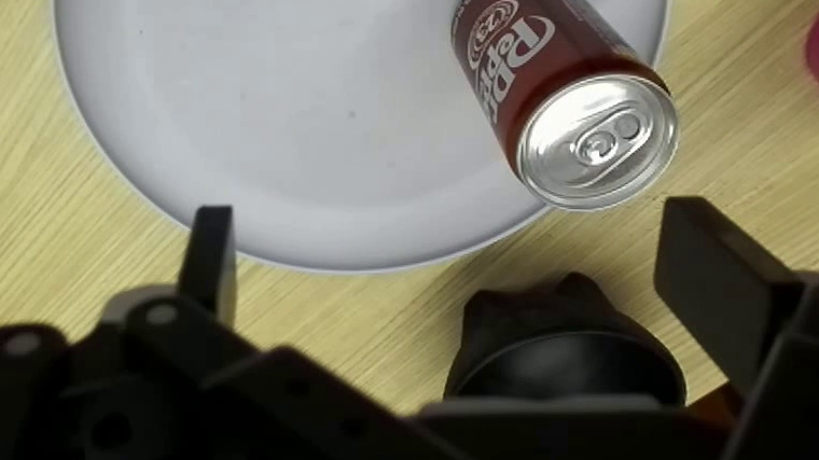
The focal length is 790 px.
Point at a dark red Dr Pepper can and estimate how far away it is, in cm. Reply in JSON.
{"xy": [577, 102], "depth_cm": 25.2}
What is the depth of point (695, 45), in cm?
36.1
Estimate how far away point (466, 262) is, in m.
0.43
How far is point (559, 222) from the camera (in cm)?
41.6
